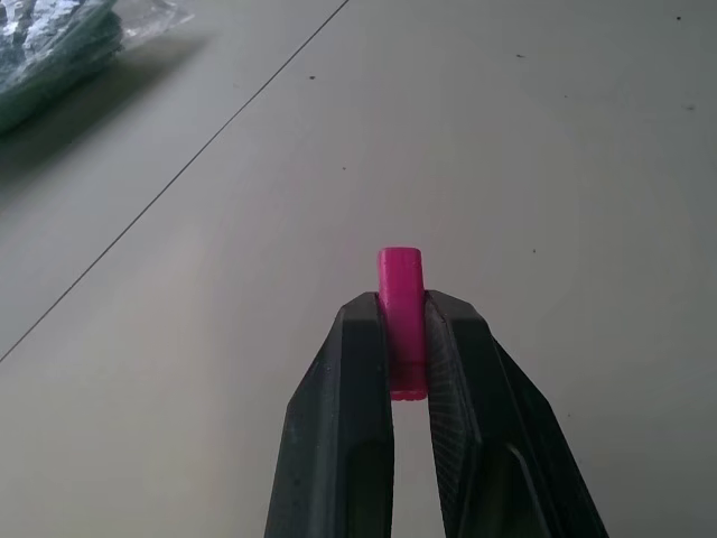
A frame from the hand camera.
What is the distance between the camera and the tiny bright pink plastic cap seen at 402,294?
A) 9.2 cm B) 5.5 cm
A
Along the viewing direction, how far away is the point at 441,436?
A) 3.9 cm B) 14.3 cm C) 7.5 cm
C
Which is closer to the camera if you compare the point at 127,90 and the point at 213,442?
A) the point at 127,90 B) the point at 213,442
B
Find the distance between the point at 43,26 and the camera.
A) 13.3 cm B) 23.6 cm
B
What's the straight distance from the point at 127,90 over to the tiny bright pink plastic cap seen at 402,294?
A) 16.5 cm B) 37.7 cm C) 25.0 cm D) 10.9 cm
C
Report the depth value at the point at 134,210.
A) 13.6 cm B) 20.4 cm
B
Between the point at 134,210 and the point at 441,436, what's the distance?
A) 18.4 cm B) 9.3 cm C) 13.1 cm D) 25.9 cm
A
